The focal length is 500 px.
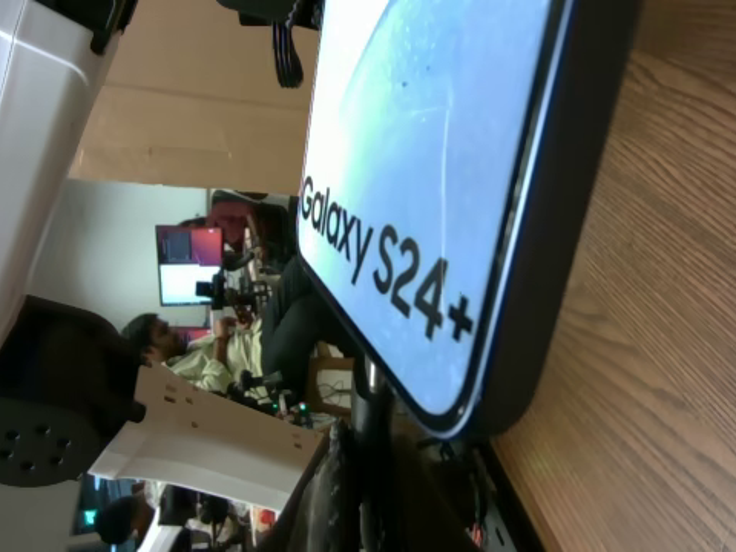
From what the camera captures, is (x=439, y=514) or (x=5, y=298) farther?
(x=5, y=298)

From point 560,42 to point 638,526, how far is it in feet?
1.219

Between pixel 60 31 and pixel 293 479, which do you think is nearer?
pixel 60 31

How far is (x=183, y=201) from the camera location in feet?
10.689

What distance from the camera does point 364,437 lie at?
8.6 centimetres

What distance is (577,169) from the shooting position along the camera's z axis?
0.045 m

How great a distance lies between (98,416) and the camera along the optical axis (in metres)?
0.295

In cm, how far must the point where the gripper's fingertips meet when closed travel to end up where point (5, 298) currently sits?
24.2

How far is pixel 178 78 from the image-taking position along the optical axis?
0.686 metres

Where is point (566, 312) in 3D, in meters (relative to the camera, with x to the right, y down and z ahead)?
(0.158, 0.028, 0.389)

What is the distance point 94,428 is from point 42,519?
3969 mm

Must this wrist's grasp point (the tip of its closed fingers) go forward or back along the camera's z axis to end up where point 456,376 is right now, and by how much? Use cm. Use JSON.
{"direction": "back", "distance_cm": 4.0}

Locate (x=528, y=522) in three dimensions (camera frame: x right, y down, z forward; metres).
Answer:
(0.141, 0.217, 0.432)

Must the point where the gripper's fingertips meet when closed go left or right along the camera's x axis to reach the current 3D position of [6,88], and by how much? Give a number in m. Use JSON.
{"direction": "left", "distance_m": 0.151}

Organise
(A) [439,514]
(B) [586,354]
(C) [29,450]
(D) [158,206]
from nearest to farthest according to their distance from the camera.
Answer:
(A) [439,514] < (C) [29,450] < (B) [586,354] < (D) [158,206]

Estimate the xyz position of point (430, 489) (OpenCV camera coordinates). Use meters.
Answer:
(0.009, 0.030, 0.069)

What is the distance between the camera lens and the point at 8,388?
0.874ft

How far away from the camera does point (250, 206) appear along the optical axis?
3.032m

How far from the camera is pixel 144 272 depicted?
322.7 centimetres

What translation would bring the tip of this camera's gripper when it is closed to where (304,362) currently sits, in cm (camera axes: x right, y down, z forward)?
(-22.6, 27.2, 167.9)

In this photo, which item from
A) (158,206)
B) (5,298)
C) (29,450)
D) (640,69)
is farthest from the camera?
(158,206)

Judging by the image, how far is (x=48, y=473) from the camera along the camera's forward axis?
0.964 ft

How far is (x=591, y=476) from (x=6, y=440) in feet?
1.234

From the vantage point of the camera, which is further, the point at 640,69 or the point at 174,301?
the point at 174,301

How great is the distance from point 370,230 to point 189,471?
328 mm

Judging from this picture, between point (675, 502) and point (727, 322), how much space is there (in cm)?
11.6

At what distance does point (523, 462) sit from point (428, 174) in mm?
441
